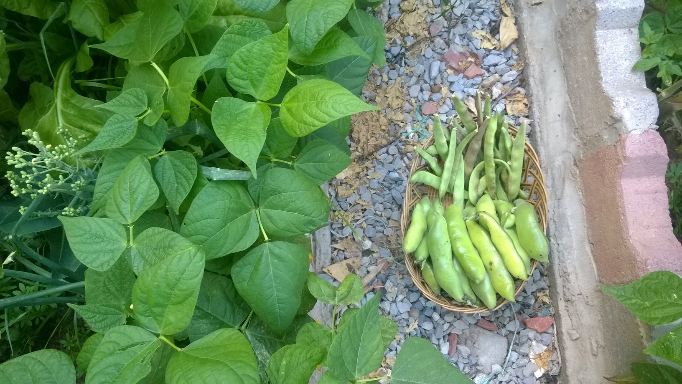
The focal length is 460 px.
**Looking at this photo, what's the depth of point <183, 183>? (Unit: mm) Number only.**
525

**Which is nearest the camera out of the flower cluster and the light green leaf @ <318, 106>?**
light green leaf

**How far from the camera would you say the dark green leaf @ <273, 282> is? (Unit: mm) Number only.**
529

**Compare point <123, 318> with point <621, 225>: which one is closer to the camera?**
point <123, 318>

**Work out how far point <316, 28> is from the camera's viewpoint. (Unit: mm) Number only.**
498

